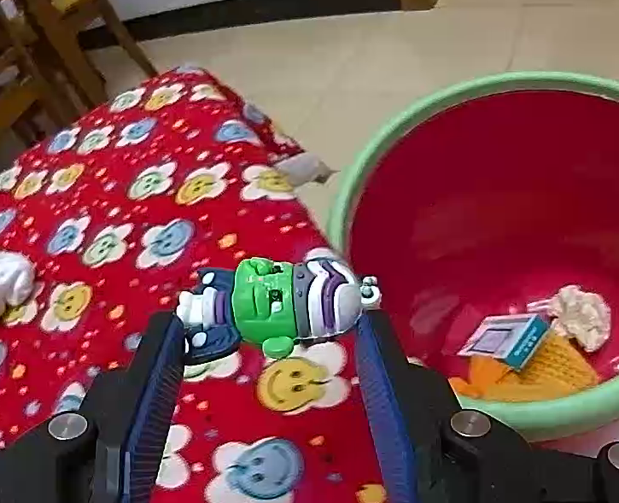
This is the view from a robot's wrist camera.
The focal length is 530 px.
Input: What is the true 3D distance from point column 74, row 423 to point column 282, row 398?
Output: It's about 5.7 inches.
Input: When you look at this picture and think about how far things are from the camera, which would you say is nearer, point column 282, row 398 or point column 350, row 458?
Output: Should be point column 350, row 458.
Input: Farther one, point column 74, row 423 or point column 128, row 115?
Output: Farther: point column 128, row 115
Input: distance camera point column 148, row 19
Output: 82.6 inches, roughly.
